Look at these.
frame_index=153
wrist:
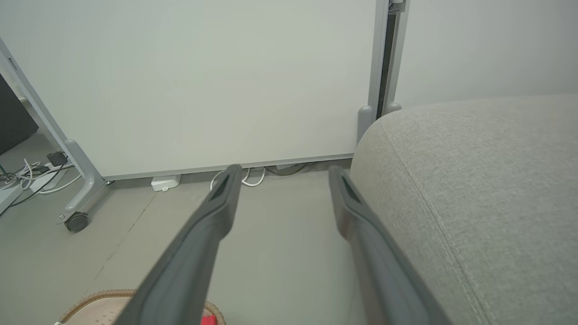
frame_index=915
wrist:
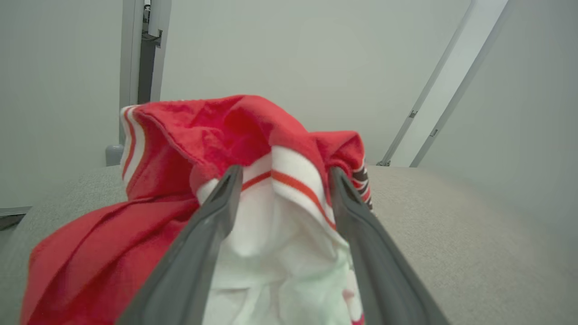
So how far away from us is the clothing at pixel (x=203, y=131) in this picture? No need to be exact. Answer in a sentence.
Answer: The distance between the lens and the clothing at pixel (x=203, y=131) is 112 millimeters.
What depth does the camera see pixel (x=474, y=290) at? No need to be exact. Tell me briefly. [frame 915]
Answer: Pixel (x=474, y=290) lies at roughly 243 millimeters from the camera.
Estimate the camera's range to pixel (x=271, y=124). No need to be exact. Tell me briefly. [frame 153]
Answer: Measured from the camera, pixel (x=271, y=124) is 667 millimeters away.
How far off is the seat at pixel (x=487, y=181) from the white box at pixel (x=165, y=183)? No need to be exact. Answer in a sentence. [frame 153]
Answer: Between the white box at pixel (x=165, y=183) and the seat at pixel (x=487, y=181), the distance is 883 millimeters.
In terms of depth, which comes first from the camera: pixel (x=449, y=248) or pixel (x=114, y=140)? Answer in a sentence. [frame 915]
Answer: Comparing pixel (x=449, y=248) and pixel (x=114, y=140), the smaller distance from the camera belongs to pixel (x=449, y=248).
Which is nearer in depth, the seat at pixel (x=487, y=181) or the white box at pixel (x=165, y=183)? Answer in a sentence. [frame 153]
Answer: Of the two, the seat at pixel (x=487, y=181) and the white box at pixel (x=165, y=183), the one nearest the camera is the seat.
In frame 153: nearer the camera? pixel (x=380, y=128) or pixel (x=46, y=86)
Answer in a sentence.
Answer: From the camera's viewpoint, the closer of pixel (x=380, y=128) and pixel (x=46, y=86) is pixel (x=380, y=128).
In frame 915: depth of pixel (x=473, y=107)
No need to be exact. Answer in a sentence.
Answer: The estimated depth of pixel (x=473, y=107) from the camera is 790 millimeters.
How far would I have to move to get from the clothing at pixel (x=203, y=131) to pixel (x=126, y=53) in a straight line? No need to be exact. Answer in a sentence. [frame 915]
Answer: Between the clothing at pixel (x=203, y=131) and pixel (x=126, y=53), the distance is 446 millimeters.
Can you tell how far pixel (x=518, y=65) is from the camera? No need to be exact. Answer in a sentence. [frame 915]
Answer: The estimated depth of pixel (x=518, y=65) from the camera is 683 millimeters.
